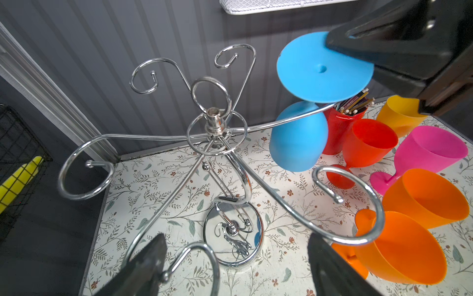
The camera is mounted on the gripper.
The left/right gap between the gripper fingers and the red pencil cup measures 10.7 inches right.
In the gripper's forward direction, the gap from the tips to the red pencil cup measures 13.5 inches.
